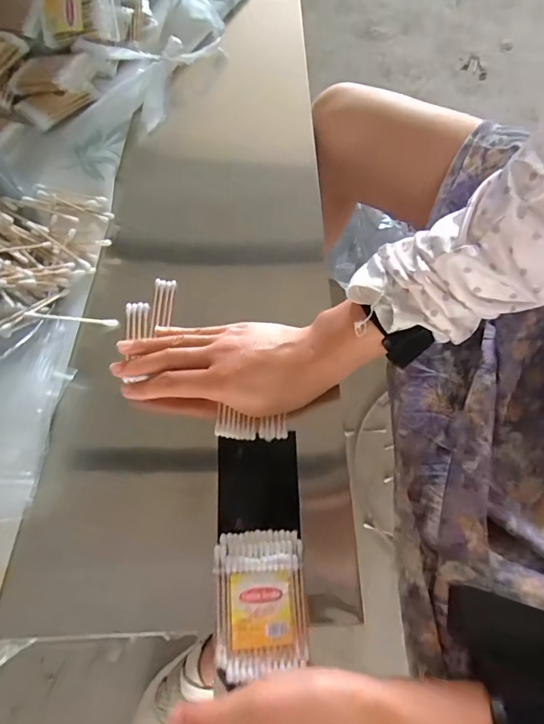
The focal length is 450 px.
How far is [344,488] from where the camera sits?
32.06 inches

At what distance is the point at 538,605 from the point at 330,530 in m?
0.478

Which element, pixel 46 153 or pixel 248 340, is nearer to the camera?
pixel 248 340

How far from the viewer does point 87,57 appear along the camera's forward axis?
47.7 cm

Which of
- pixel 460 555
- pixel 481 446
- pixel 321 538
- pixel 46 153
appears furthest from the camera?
pixel 321 538

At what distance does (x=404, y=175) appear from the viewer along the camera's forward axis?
46.7cm

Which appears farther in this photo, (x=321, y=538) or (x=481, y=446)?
(x=321, y=538)

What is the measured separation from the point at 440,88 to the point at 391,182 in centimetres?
105.8

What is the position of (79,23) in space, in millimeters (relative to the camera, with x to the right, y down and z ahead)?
(-206, -362, 468)

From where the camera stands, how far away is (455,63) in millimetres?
1289

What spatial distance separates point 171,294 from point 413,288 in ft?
0.714

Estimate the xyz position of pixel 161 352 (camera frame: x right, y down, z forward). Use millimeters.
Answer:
(-86, -7, 350)

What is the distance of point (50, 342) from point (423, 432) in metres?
0.317

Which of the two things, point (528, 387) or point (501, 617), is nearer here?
point (501, 617)

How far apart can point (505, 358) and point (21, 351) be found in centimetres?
37.9

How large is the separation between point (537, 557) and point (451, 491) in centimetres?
7.1

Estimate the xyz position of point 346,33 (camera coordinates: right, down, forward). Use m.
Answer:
(0.212, -0.944, 1.264)

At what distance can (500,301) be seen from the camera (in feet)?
0.964

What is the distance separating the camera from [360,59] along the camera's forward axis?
4.070ft

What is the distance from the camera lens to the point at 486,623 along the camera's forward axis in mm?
271

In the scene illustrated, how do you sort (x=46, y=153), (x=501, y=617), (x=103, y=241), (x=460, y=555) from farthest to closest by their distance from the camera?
(x=46, y=153)
(x=103, y=241)
(x=460, y=555)
(x=501, y=617)

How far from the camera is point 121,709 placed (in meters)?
0.764

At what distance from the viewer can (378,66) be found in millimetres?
1250
